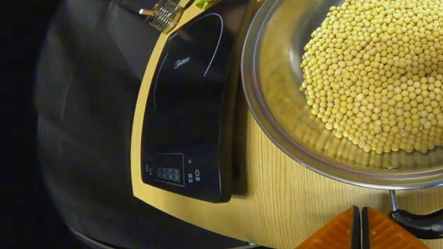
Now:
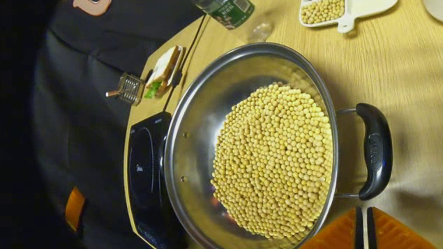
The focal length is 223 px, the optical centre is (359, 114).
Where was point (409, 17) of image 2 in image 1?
out of view
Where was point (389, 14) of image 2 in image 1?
out of view
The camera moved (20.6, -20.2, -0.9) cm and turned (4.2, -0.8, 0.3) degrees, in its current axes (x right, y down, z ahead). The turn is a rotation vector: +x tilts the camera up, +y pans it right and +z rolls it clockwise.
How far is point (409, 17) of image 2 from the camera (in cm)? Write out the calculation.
Match in image 1: out of view, so can't triangulate
Depth by eye ≈ 27.0 cm
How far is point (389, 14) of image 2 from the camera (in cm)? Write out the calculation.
Match in image 1: out of view, so can't triangulate
Depth by eye ≈ 28.1 cm
